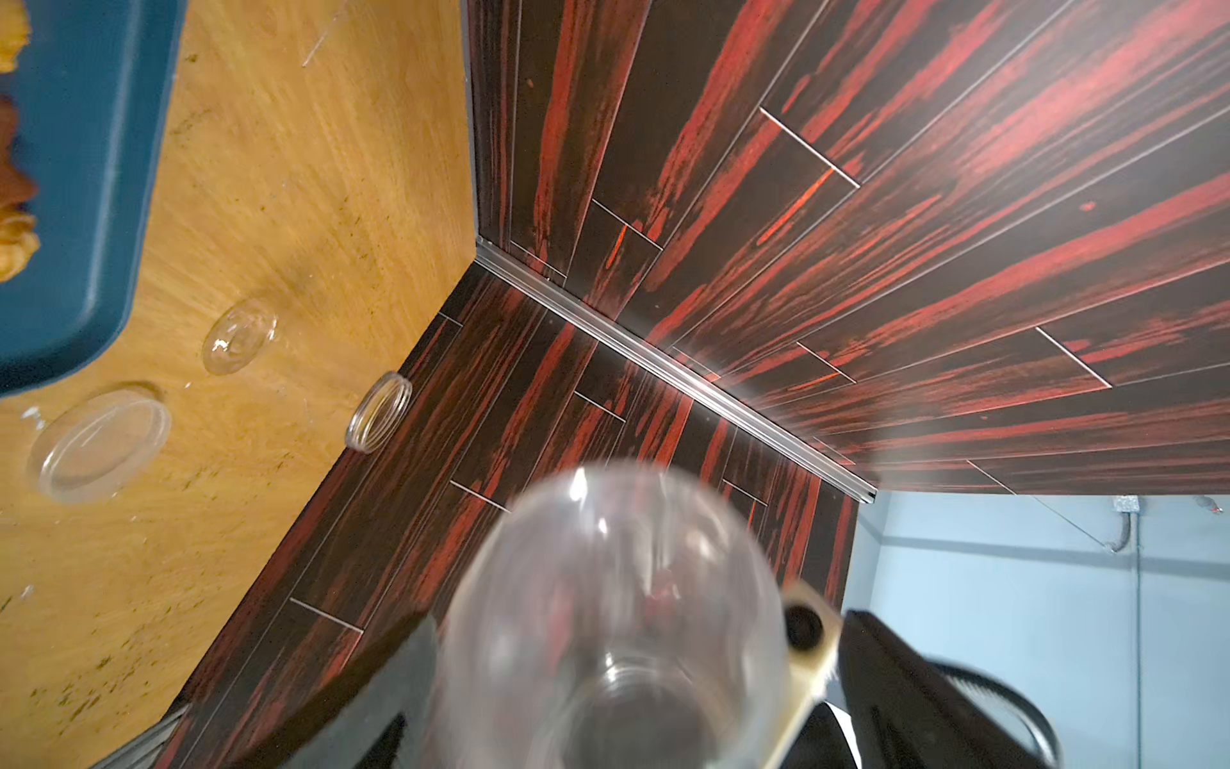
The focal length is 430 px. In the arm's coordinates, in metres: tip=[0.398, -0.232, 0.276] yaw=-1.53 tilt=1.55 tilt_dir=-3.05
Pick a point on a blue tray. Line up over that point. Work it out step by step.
Blue tray: at (125, 70)
Spot straight below the gripper: left of the image
Error right in the image ~ 0.006 m
Error up in the image ~ -0.150 m
Image right, in the arm's axes = (cos(yaw), sin(yaw)) = (cos(-1.53), sin(-1.53)) = (0.041, -0.999)
Image up, in the arm's axes = (-sin(yaw), cos(yaw)) = (0.999, 0.041)
Move = error right * image right + error up * image up = 0.006 * (0.041, -0.999) + (-0.150) * (0.999, 0.041) = (-0.150, -0.012) m
Target = tip + move = (0.398, -0.232) + (-0.150, -0.012) = (0.248, -0.244) m
Distance to move = sqrt((-0.150)**2 + (-0.012)**2) = 0.150 m
Lined up before the move (within 0.02 m)? 0.150 >= 0.02, so no
